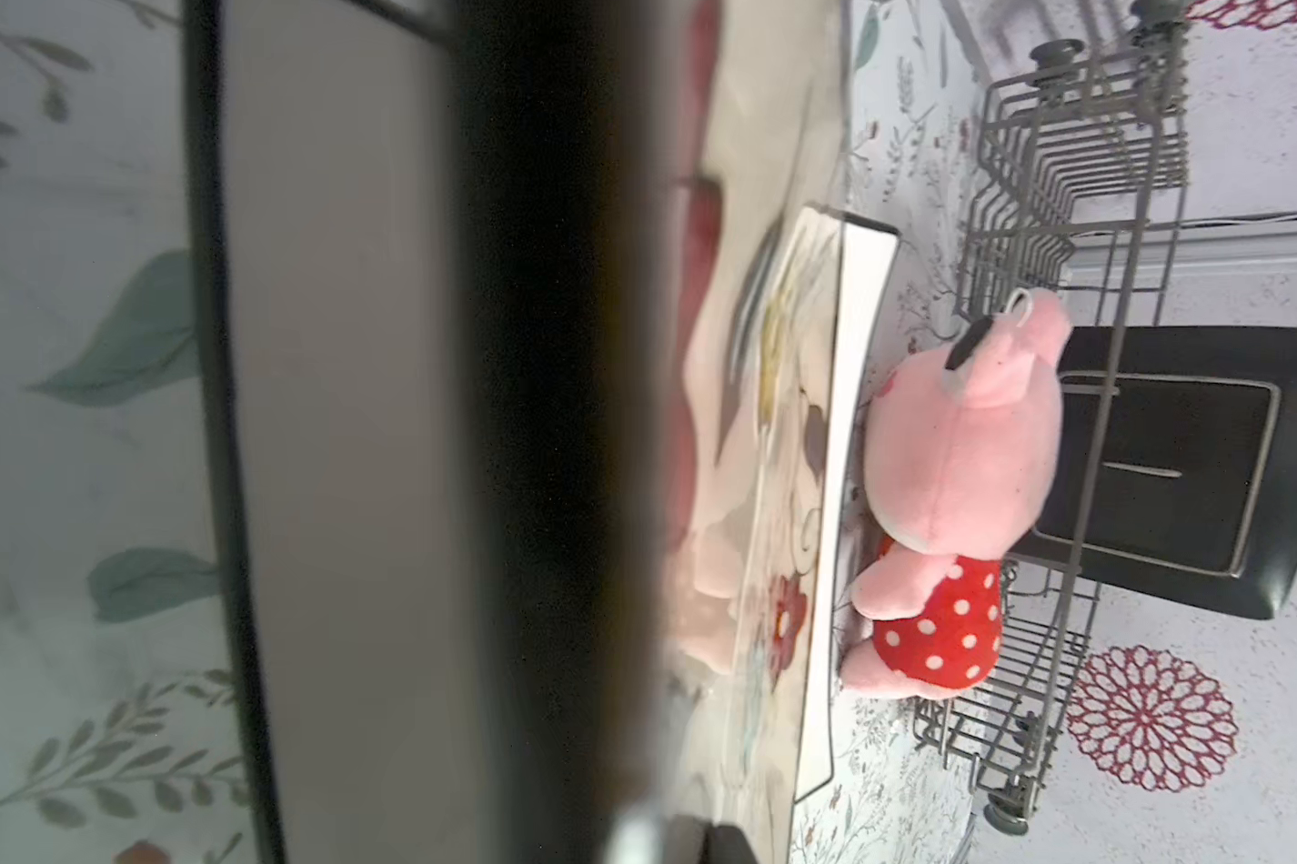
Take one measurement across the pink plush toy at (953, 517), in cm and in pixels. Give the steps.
Real size ~ 17.3 cm
Endpoints: (934, 698), (971, 354)
Size in pixels = sqrt((971 - 934)**2 + (698 - 354)**2) = 346 px
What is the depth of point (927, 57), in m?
0.309
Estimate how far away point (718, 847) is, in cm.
8.6
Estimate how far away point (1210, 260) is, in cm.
69.9
